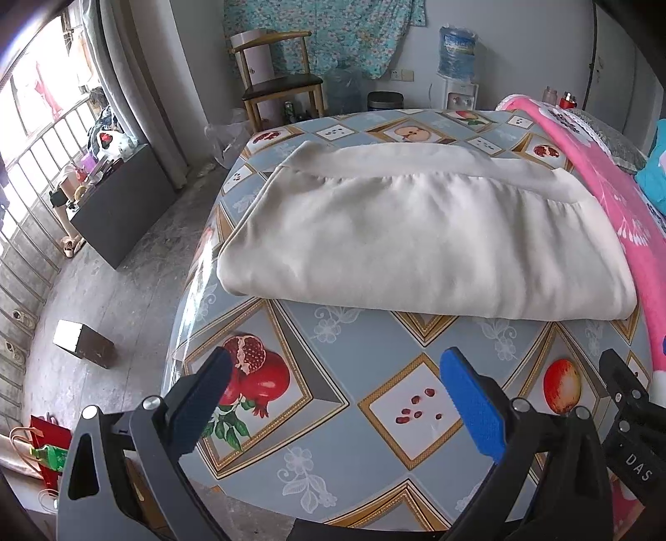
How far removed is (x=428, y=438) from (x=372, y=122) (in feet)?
1.708

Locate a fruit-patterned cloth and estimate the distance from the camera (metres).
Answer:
(333, 400), 0.179 metres

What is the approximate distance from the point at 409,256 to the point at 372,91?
5.830ft

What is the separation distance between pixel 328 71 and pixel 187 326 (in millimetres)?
1745

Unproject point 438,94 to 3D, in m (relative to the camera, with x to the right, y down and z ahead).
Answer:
(0.735, -1.292, 1.319)

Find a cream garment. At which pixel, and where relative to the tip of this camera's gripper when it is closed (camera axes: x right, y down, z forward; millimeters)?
[421,237], offset (78, -72, 83)

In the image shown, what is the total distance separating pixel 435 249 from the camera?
0.201 meters

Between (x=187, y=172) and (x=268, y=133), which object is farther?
(x=187, y=172)

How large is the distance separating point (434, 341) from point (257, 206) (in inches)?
8.83

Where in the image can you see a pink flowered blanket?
(616, 200)

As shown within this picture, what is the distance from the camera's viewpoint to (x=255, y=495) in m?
0.139

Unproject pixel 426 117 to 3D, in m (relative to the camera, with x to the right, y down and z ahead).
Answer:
(0.201, -0.347, 0.440)

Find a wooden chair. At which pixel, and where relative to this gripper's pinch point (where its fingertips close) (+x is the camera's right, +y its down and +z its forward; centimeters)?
[279,79], offset (-29.0, -114.7, 94.4)

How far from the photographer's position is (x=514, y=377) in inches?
6.49

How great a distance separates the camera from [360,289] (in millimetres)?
196

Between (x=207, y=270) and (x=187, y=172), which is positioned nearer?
(x=207, y=270)

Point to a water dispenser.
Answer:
[458, 63]

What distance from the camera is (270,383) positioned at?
7.56 inches

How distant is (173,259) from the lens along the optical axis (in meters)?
0.946

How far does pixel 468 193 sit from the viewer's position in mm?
218

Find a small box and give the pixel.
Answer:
[83,341]

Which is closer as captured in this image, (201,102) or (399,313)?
(399,313)

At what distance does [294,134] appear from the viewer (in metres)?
0.443
